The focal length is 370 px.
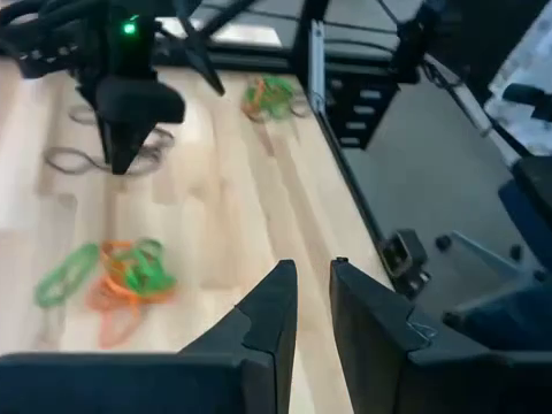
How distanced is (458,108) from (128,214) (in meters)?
2.716

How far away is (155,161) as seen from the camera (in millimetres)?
504

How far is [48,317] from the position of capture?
13.80 inches

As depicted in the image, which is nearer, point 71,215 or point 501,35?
point 71,215

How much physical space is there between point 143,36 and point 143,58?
0.058ft

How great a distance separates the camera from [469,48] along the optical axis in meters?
2.665

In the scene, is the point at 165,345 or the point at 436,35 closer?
the point at 165,345

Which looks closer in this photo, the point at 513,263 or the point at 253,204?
the point at 253,204

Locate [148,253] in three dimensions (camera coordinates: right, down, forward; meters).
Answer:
(-0.142, 0.052, 0.415)

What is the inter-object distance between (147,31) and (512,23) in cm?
277.4

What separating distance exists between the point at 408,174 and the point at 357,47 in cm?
134.3

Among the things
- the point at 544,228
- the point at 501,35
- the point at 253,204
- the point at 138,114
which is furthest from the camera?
the point at 501,35

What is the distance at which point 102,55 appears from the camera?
1.026 feet

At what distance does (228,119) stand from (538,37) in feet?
7.371

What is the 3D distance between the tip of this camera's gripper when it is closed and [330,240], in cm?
37.9

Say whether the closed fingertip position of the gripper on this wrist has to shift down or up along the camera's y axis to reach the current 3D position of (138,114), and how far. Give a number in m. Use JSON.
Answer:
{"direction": "up", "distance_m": 0.091}

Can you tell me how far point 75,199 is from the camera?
0.439 meters

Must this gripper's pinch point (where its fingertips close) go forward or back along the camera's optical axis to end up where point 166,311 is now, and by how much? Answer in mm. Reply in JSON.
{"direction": "forward", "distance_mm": 269}

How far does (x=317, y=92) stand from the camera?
2.186 feet

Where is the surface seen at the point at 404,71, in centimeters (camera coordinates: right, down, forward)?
(27.1, -28.5, 78.4)

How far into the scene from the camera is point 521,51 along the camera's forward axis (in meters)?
2.175

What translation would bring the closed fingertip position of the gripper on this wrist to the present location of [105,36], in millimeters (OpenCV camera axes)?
(-152, -161, 199)

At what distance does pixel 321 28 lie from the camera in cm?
65.4

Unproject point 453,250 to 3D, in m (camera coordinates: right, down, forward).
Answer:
(0.823, 0.200, 1.707)

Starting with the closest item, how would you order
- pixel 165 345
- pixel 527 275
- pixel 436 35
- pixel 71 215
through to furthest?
pixel 165 345 → pixel 71 215 → pixel 436 35 → pixel 527 275

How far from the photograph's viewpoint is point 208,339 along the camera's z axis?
0.205 ft

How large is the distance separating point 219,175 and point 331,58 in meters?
0.402
